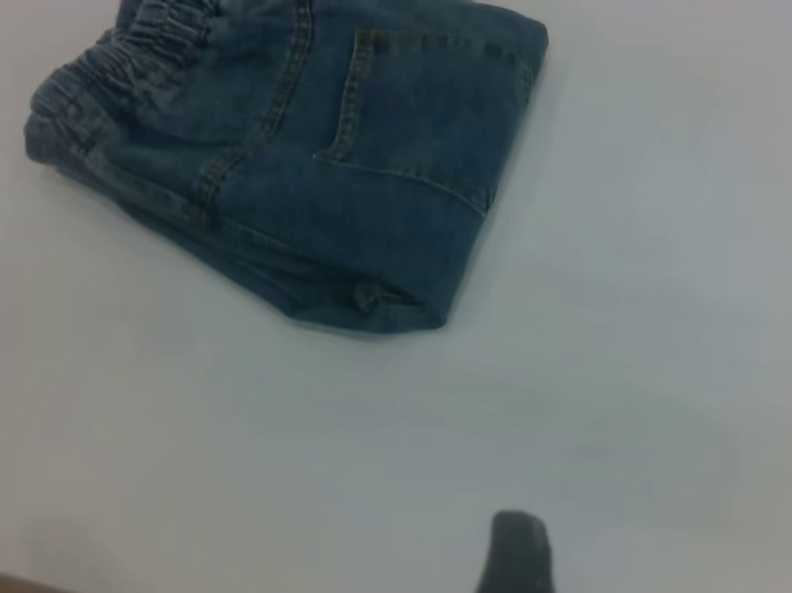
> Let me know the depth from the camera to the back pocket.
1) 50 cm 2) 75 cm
1
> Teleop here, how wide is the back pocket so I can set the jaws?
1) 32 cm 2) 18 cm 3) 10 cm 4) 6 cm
3
